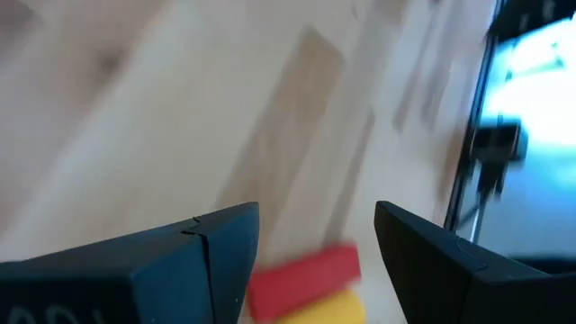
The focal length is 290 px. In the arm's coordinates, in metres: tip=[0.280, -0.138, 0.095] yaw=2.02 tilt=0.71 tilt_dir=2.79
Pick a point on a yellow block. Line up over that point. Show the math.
Yellow block: at (338, 310)
Spot straight below the gripper: (227, 208)
Gap right in the picture ~ 0.073 m
Gap up in the picture ~ -0.071 m
Picture right, in the arm's axes = (cos(yaw), sin(yaw)) = (cos(2.02), sin(2.02)) = (-0.434, 0.901)
Picture up, in the arm's axes = (-sin(yaw), cos(yaw)) = (-0.901, -0.434)
Move = gap right * picture right + gap up * picture up = 0.073 * (-0.434, 0.901) + (-0.071) * (-0.901, -0.434) = (0.032, 0.097) m
Goal = tip + move = (0.280, -0.138) + (0.032, 0.097) = (0.312, -0.041) m
Distance to move = sqrt(0.032**2 + 0.097**2) = 0.102 m
Already lined up (within 0.02 m)? 0.102 >= 0.02, so no
